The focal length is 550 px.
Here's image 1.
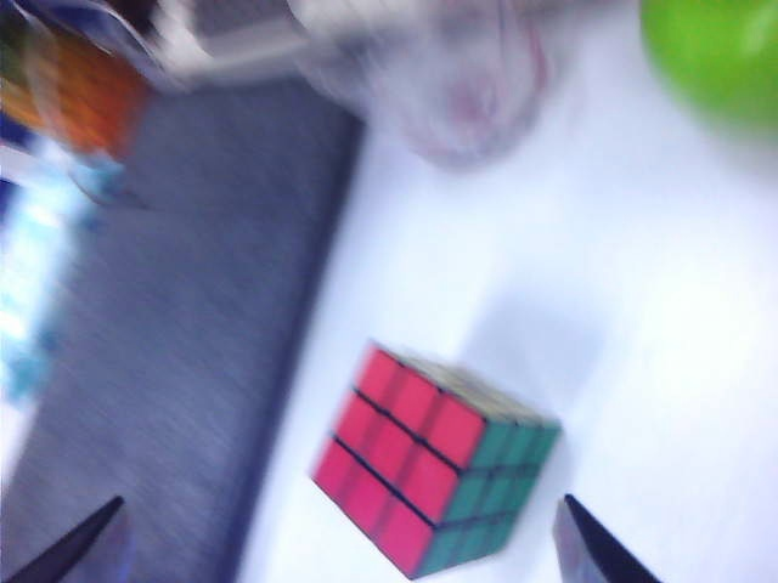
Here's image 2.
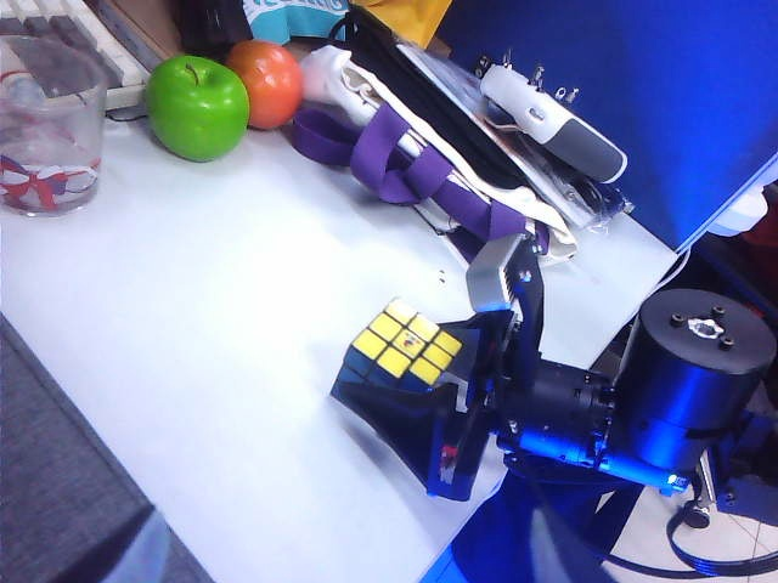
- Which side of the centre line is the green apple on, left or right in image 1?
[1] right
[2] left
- [1] right
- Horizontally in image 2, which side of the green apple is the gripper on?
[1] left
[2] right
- [2] right
